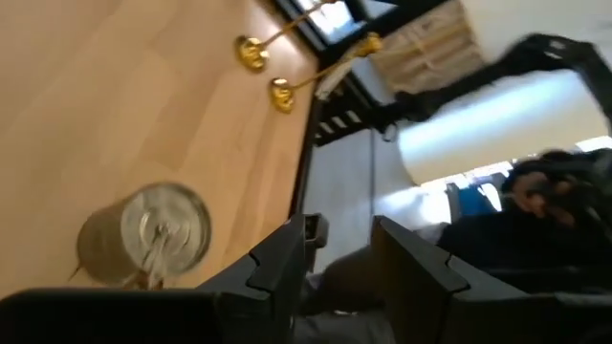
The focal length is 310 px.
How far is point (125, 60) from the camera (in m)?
0.343
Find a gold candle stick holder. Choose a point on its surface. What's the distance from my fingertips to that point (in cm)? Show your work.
Where the fingertips would meet: at (337, 229), depth ≈ 11.0 cm
Gold candle stick holder: at (281, 90), depth ≈ 54.8 cm
Forward = object depth - fingertip depth = 54.8 - 11.0 = 43.8 cm
Right of the fingertips ≈ -5.8 cm
Down from the fingertips ≈ -16.9 cm
Total distance = sqrt(forward^2 + right^2 + down^2) = sqrt(43.8^2 + (-5.8)^2 + (-16.9)^2) = 47.3 cm
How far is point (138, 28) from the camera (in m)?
0.365
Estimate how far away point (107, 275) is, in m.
0.265
